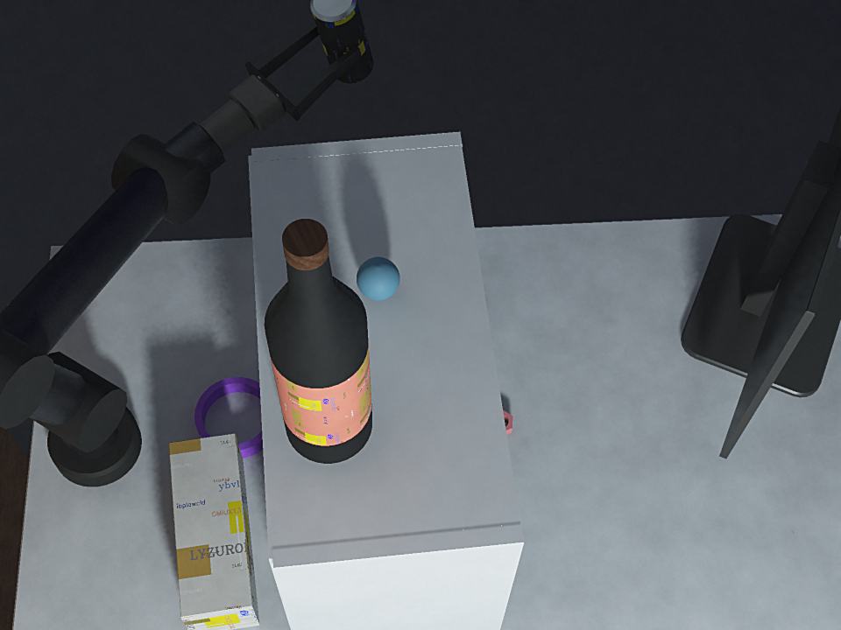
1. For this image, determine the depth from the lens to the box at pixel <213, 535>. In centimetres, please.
126.2 cm
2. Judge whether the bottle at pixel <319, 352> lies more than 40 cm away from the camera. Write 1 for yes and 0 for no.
1
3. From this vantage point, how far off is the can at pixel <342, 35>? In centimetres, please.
139.3 cm
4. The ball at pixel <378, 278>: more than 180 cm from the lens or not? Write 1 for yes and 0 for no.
0
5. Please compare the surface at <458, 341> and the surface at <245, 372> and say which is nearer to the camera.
the surface at <458, 341>
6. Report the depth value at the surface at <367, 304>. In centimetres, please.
112.0 cm
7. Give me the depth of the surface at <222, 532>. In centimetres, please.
126.3 cm
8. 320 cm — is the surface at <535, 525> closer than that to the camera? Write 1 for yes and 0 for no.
1
